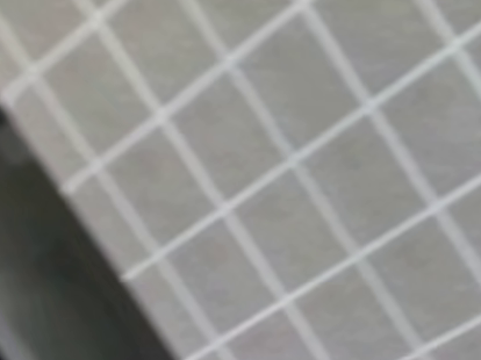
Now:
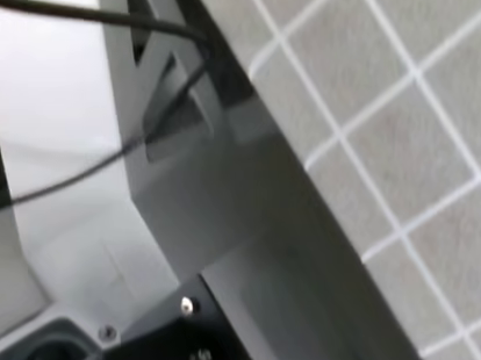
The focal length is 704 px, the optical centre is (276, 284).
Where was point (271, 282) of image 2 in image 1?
[44, 302]
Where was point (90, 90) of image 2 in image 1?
out of view
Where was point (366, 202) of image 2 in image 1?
[124, 228]
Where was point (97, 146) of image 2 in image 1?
out of view
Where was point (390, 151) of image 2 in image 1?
[143, 182]
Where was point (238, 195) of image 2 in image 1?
[11, 214]
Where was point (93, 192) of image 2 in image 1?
out of view
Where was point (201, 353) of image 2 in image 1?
out of view
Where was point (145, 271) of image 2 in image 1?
out of view
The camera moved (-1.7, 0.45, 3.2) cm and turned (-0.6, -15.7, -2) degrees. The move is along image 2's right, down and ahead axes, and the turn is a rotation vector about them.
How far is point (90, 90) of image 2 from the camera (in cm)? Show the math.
Same point in image 1: out of view, so can't triangulate
Depth ≈ 44.0 cm
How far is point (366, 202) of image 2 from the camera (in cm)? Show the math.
Same point in image 1: (124, 228)
Lens distortion: small
With the camera's turn undone = (124, 228) rotated by (0.6, 15.7, 2) degrees = (321, 220)
Shift in x = 321 - 366 = -45 px
Pixels from centre = 321 - 276 = 45 px
Depth = (focal length × move right - pixels from centre × move ahead) / shift = (704 × (-1.7) - 45 × 3.2) / (-45) = (-1196.8 - 144) / (-45) = -1340.8 / (-45) = 29.8 cm
